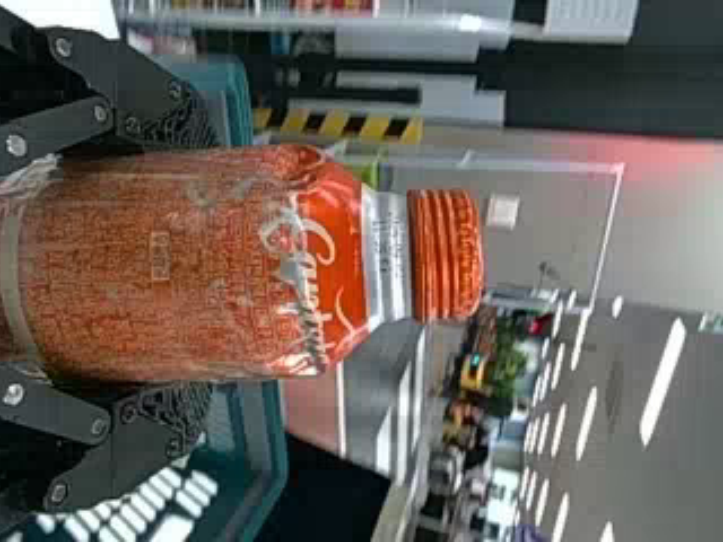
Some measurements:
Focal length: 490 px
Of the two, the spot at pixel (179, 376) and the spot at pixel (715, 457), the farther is the spot at pixel (715, 457).
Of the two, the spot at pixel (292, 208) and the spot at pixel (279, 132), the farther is the spot at pixel (279, 132).
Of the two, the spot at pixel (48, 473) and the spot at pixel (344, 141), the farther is the spot at pixel (344, 141).
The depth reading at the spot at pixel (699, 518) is 10.0 feet.
